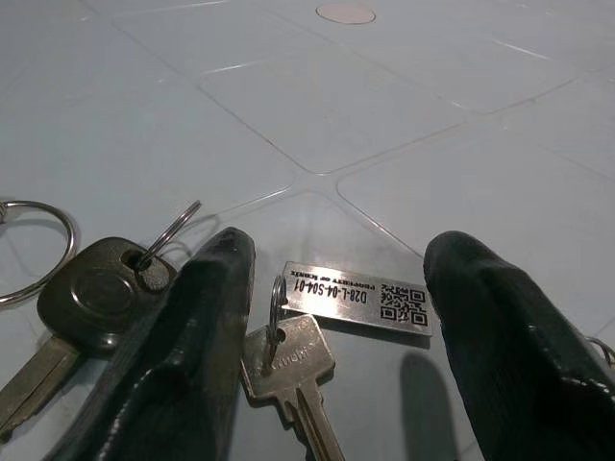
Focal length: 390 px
the spot at pixel (591, 108) depth:
0.22 metres
camera-to-tagged key at (293, 357) distance:
0.11 metres
proximity winner the spot at pixel (72, 60) vs the spot at pixel (591, 279):
the spot at pixel (591, 279)
